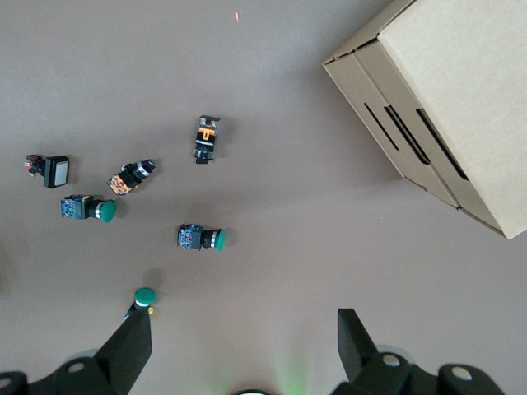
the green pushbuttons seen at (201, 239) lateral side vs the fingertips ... Left
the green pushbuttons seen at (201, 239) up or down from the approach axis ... Down
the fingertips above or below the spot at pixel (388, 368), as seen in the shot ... Above
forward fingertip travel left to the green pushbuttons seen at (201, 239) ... 39.5 centimeters
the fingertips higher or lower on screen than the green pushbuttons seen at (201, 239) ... Lower
